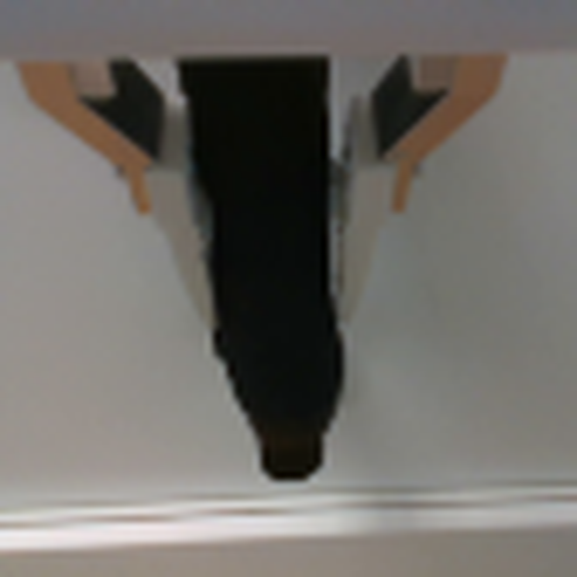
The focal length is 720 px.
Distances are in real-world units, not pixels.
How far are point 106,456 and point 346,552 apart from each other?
0.146 metres

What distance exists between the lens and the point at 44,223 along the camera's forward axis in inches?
13.32

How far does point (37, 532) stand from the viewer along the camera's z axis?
1.320 feet

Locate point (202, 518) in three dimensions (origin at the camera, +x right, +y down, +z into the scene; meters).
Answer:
(-0.051, 0.127, 0.402)

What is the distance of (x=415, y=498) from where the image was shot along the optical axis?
0.406 m

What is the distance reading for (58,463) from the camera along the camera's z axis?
0.393 meters

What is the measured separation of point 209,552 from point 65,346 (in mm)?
143

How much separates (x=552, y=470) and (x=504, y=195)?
16.8 centimetres

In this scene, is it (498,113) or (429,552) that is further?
(429,552)

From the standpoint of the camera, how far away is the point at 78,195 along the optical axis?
1.094ft

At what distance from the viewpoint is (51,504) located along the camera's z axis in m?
0.401

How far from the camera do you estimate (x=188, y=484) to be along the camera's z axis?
40.1 cm

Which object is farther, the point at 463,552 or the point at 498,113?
the point at 463,552

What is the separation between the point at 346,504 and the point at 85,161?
235 millimetres

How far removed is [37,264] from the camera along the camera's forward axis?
0.347 metres

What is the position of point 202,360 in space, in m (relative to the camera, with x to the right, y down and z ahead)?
(-0.048, 0.037, 0.372)

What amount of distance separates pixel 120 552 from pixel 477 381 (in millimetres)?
219

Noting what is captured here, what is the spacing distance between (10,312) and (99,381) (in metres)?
0.056

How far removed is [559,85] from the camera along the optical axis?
313 mm

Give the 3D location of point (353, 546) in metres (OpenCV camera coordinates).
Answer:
(0.033, 0.146, 0.413)
